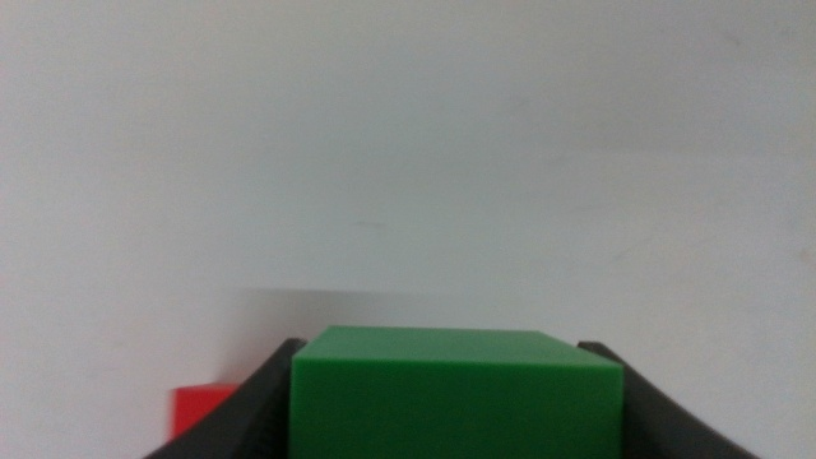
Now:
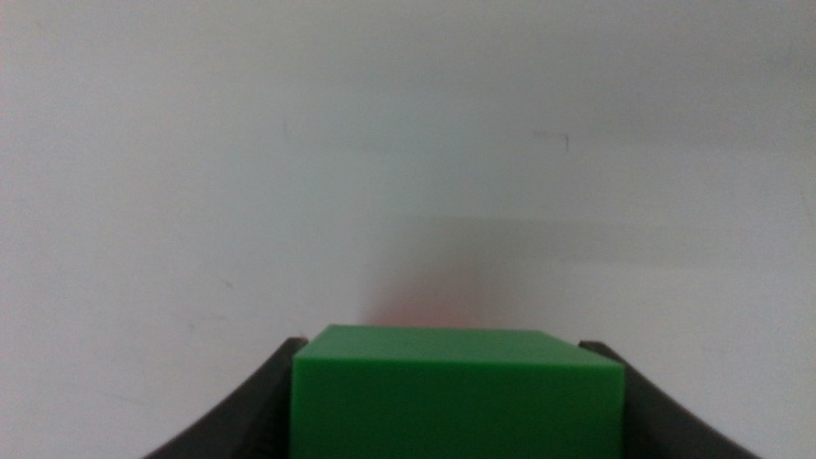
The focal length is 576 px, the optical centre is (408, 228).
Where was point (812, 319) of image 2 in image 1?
hidden
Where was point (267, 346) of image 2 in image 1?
[157, 388]
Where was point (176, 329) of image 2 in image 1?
[91, 375]
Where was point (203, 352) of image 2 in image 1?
[110, 393]
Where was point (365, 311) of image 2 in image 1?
[233, 361]
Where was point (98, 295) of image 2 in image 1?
[36, 349]
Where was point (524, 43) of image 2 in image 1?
[367, 152]
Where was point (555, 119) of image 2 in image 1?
[391, 209]
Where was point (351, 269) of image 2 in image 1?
[224, 329]
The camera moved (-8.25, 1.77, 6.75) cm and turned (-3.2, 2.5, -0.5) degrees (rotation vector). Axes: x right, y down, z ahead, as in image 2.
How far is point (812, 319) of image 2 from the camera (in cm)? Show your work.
Same point in image 1: hidden, so can't triangulate
Estimated depth ~ 23.7 cm
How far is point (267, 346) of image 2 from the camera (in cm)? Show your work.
Same point in image 1: (157, 388)
Lens distortion: small
Without the rotation = (157, 388) rotated by (3.2, -2.5, 0.5) degrees = (129, 354)
Parallax in x = 129 - 267 = -138 px
Pixels from centre = 129 - 408 = -279 px
Depth = (focal length * move right - pixels from centre * move ahead) / parallax = (576 * (-8.25) - (-279) * 6.75) / (-138) = (-4752 - (-1883.25)) / (-138) = -2868.75 / (-138) = 20.8 cm
